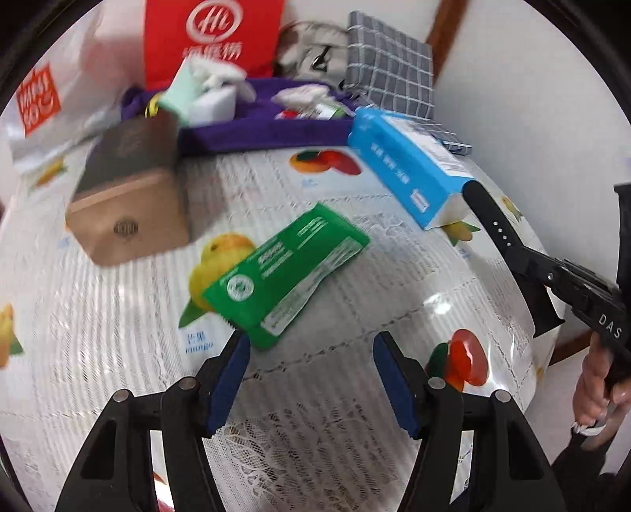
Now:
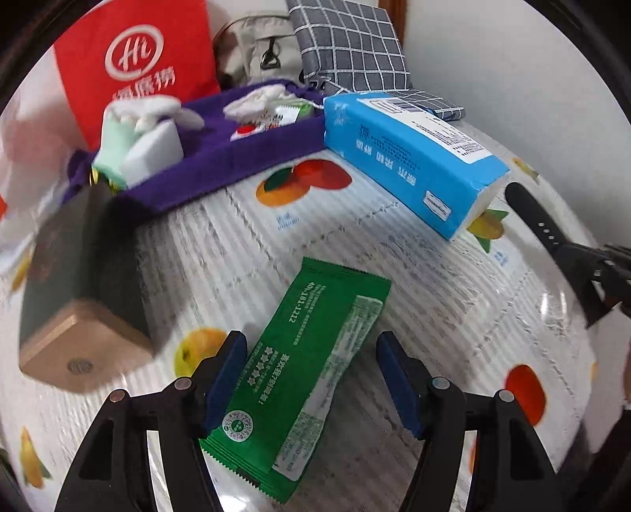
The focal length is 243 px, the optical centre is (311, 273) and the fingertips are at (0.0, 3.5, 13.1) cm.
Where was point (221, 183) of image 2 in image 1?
[265, 146]
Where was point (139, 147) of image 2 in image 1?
[207, 98]
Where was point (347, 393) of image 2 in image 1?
[328, 288]
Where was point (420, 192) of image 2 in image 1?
[409, 190]
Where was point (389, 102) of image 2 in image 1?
[406, 123]
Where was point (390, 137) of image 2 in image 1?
[396, 146]
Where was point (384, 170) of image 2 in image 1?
[387, 169]
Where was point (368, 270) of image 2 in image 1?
[359, 226]
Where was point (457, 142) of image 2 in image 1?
[446, 161]
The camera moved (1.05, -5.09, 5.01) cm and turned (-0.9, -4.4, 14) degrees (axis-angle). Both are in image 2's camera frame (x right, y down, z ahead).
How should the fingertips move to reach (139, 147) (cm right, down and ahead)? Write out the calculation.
In image 1: (207, 98)
Lens distortion: too large to triangulate
Depth by eye ≈ 14.9 cm
Right of the camera ≈ -14.9 cm
Down from the camera ≈ -11.0 cm
From the fingertips = (right, down, depth) − fingertips = (-14.9, -11.0, 14.9) − (0.0, 3.5, 13.1) = (-14.9, -14.5, 1.8) cm
Would closing now pinch that exact spot? no
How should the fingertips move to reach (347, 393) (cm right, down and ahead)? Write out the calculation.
In image 1: (328, 288)
Lens distortion: too large to triangulate
Depth by eye ≈ 10.8 cm
Right of the camera ≈ 1.8 cm
Down from the camera ≈ 5.9 cm
From the fingertips = (right, down, depth) − fingertips = (1.8, 5.9, 10.8) − (0.0, 3.5, 13.1) = (1.8, 2.4, -2.3) cm
Would closing now pinch that exact spot? maybe
